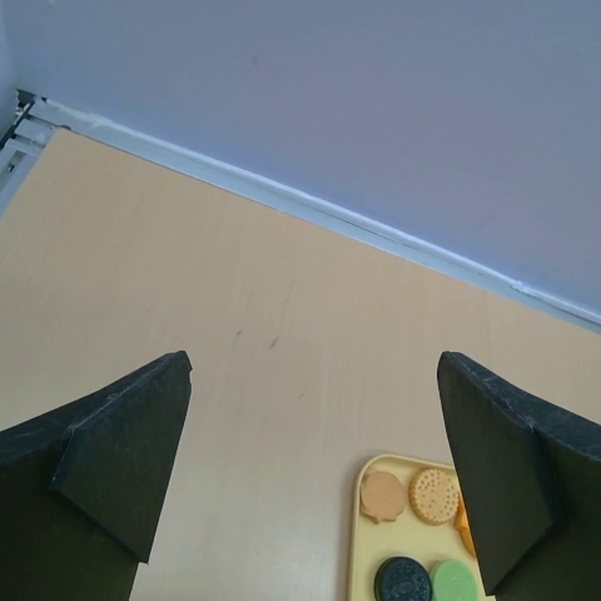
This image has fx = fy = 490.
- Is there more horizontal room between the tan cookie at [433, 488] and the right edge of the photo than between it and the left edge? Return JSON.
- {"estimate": "no"}
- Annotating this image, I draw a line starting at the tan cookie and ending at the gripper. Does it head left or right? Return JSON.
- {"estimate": "left"}
